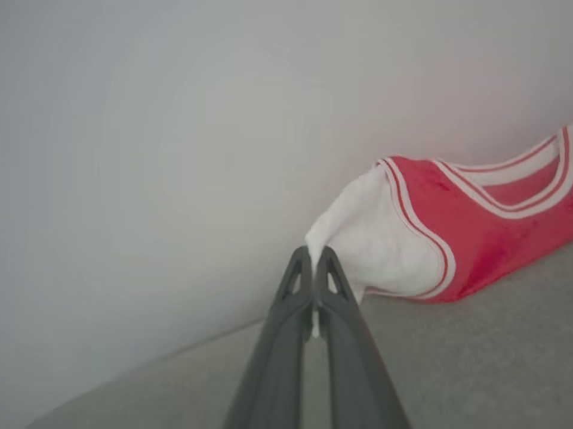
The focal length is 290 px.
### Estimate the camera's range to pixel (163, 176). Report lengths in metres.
0.272 metres

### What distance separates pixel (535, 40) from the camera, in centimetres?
24.6 centimetres

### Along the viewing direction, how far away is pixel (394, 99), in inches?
10.2 inches

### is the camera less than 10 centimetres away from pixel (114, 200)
no

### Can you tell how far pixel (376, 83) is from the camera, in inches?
10.2 inches

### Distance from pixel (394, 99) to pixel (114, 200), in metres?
0.268 metres

